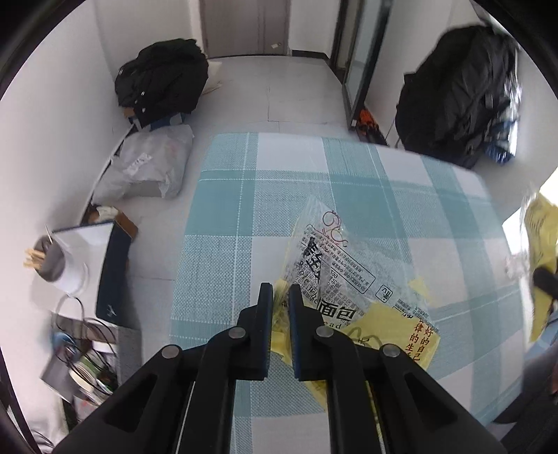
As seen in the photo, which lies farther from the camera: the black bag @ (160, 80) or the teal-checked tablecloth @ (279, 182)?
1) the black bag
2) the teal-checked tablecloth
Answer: 1
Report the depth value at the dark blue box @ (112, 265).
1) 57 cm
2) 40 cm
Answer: 2
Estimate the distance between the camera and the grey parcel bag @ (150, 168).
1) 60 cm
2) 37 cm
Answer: 1
